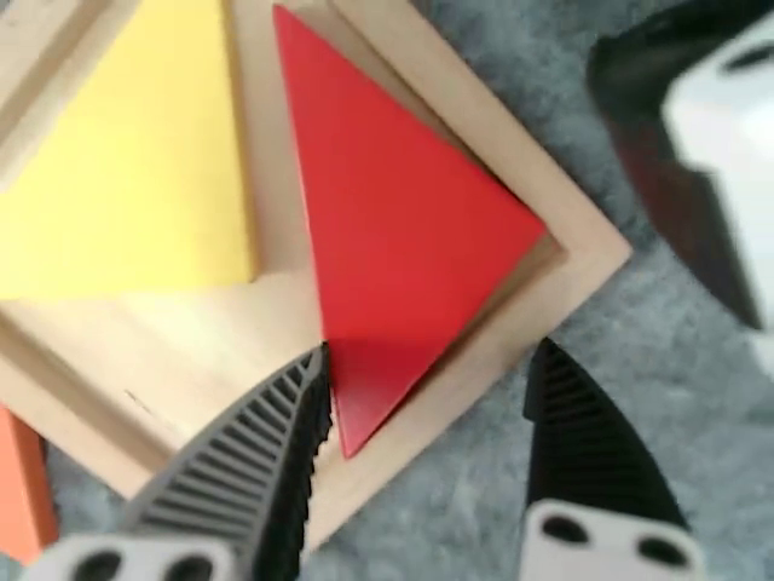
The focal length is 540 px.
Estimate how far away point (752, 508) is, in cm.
14.0
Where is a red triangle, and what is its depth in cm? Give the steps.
Pixel: (399, 268)
Endpoints: (310, 233), (519, 201)
Size in pixels = √((519 − 310)² + (233 − 201)²) = 211 px
Actual size ≈ 4.4 cm
Distance from the camera = focal length × actual size ÷ size in pixels = 540 × 4.4 ÷ 211 = 11.3 cm
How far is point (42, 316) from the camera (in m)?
0.127
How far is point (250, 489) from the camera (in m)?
0.084
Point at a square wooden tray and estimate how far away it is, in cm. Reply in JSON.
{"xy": [569, 259], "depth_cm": 11.7}
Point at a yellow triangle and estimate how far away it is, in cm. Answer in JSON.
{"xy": [134, 182], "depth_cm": 11.2}
